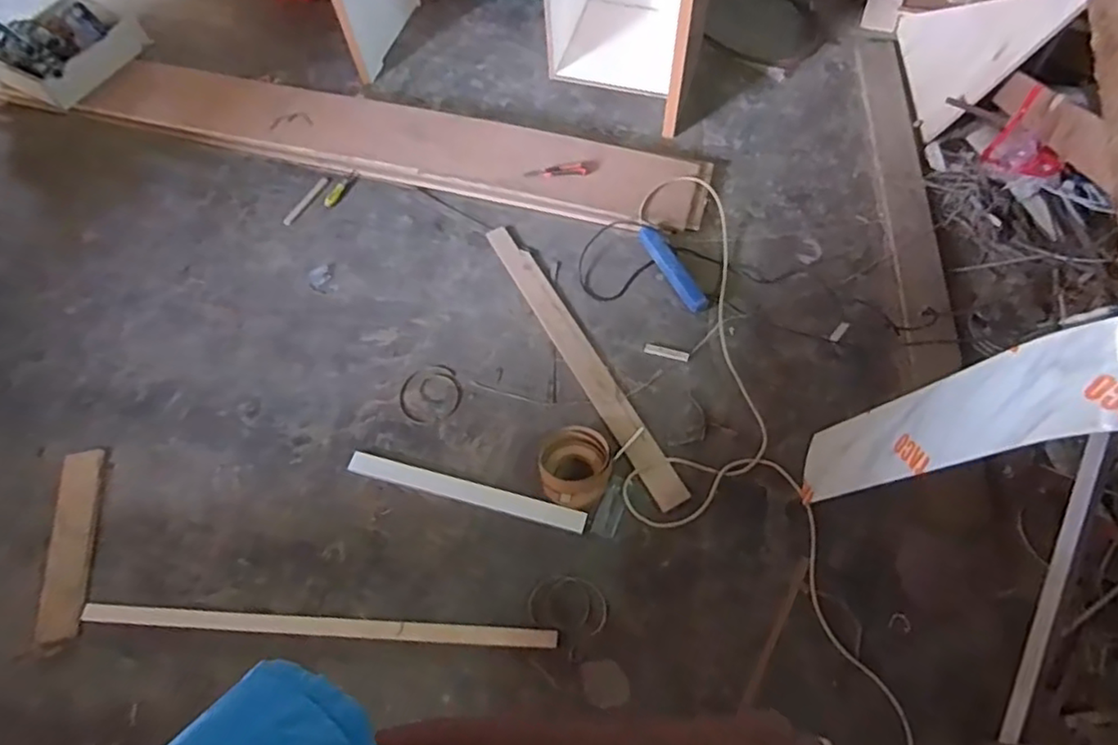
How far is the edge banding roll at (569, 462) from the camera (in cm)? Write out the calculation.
Opposite edges: (575, 425), (575, 510)
Actual size: about 20.7 cm
Apparent size = 510 - 425 = 85 px
Focal length: about 630 px
Depth = focal length * actual size / apparent size = 630 * 20.7 / 85 = 153.4 cm
